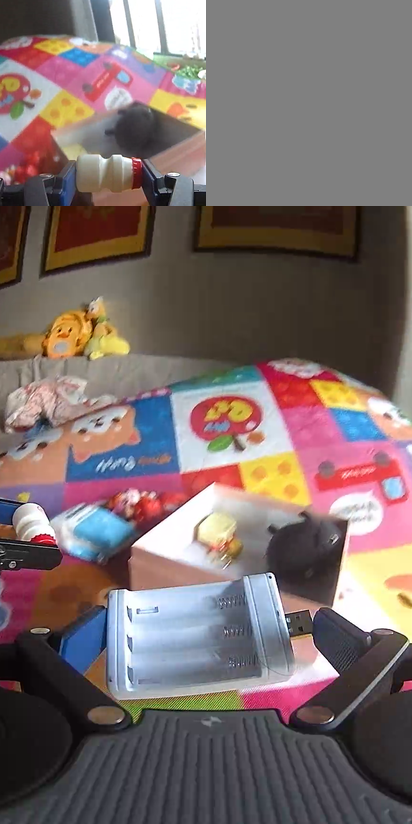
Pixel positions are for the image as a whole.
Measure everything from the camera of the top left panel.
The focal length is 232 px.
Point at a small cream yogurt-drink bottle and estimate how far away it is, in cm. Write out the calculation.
Pixel: (104, 173)
Edges: (76, 173), (141, 173)
Size in the image = 141 - 76 = 65 px
Physical size ~ 3.7 cm
Distance from the camera = focal length * physical size / size in the image = 232 * 3.7 / 65 = 13.2 cm
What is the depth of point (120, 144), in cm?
42.7
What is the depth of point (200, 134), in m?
0.335
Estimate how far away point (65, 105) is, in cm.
55.6
